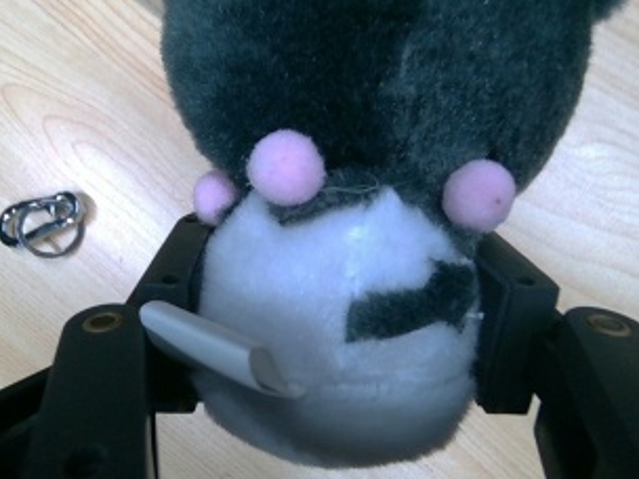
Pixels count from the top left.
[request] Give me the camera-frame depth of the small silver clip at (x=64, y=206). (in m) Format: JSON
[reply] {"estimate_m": 0.229}
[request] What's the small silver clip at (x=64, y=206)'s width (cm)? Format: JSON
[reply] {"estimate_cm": 3.1}
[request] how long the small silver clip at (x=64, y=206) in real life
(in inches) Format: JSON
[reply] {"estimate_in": 1.8}
